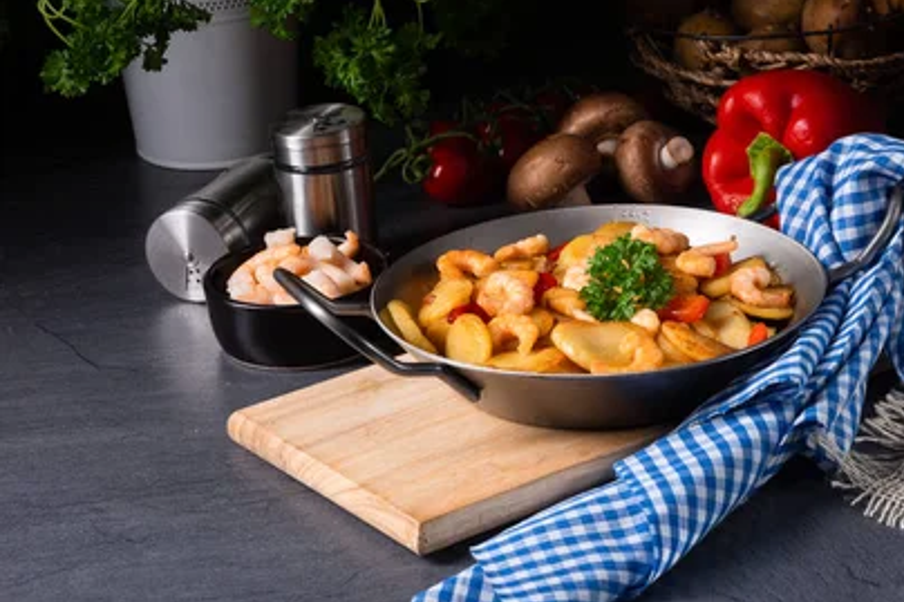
Which lies at the greater depth: the basket of potatoes seen at [799, 16] or the frying pan?
basket of potatoes
Tell me the distance from the viewpoint to the spot at [739, 124]. (in meters) No need to be exact.
1.9
Check which of the wicker basket seen at [851, 70] and the white and blue cloth is farther from the camera.
wicker basket
